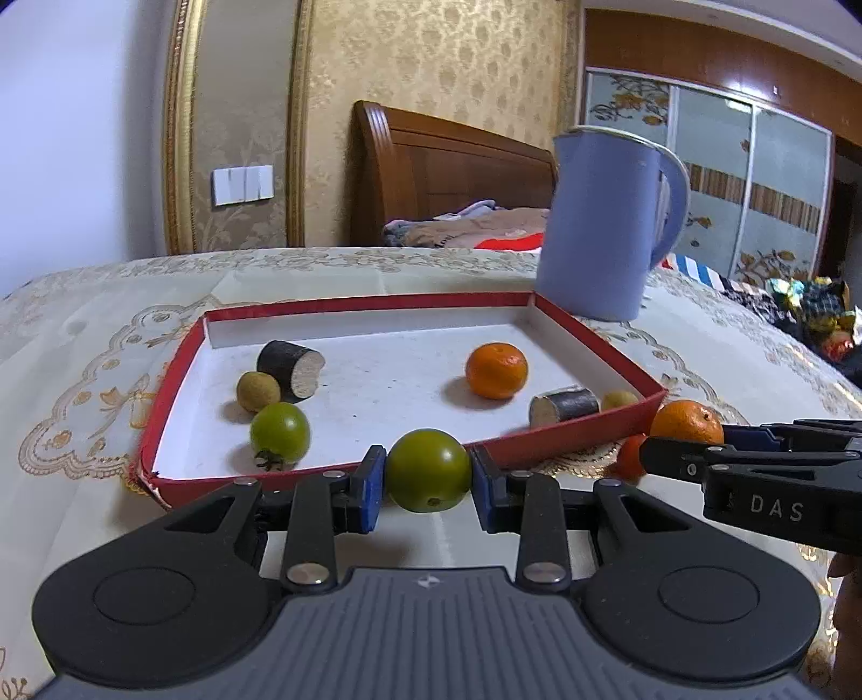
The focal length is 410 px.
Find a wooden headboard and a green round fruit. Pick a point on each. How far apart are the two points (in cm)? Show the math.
Wooden headboard: pixel (423, 166), depth ≈ 135.2 cm
Green round fruit: pixel (426, 465), depth ≈ 13.7 cm
Offset in the image plane ≈ 73.2 cm
Depth offset = 135.2 − 13.7 = 121.5 cm
Distance = √(offset in the image plane² + depth offset²) = √(73.2² + 121.5²) = 141.8 cm
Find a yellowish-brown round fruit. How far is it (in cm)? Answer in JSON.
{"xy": [258, 390], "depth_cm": 23.7}
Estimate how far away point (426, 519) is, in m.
0.190
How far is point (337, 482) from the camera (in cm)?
10.1
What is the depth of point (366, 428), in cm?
24.9
